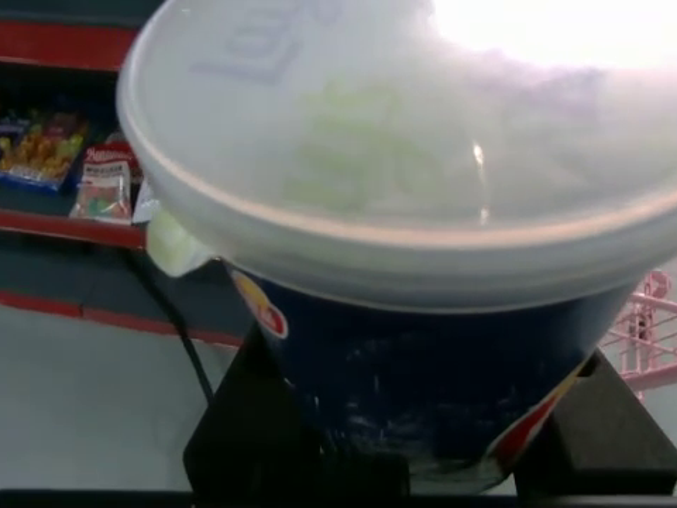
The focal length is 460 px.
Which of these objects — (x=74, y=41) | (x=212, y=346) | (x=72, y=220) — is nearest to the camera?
(x=74, y=41)

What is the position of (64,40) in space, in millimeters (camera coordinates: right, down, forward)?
(-281, -220, 494)

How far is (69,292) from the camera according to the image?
128.8 centimetres

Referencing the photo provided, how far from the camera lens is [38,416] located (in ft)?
4.059

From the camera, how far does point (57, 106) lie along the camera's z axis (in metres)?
1.009

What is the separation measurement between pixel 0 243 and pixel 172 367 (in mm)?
648

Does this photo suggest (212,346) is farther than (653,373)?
Yes

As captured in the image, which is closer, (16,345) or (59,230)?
(59,230)

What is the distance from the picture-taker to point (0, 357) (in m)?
1.323

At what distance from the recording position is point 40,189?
3.055ft

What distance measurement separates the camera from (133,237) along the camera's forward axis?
0.881m

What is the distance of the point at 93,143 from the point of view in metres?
0.968

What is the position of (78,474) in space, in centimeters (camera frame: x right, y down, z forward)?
(-62.6, 53.3, 116.1)

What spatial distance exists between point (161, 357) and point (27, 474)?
404 mm

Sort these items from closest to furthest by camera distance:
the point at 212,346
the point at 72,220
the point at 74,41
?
the point at 74,41 → the point at 72,220 → the point at 212,346

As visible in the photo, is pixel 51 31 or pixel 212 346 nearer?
pixel 51 31

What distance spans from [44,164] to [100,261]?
433 millimetres

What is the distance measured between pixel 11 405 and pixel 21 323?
0.223 metres

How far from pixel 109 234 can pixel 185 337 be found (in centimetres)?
42.1

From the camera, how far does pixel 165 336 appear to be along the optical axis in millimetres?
1267

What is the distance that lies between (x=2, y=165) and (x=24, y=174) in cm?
6.1

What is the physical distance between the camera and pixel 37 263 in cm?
134.3

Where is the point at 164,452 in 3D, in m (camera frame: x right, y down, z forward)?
(-0.418, 0.477, 1.146)
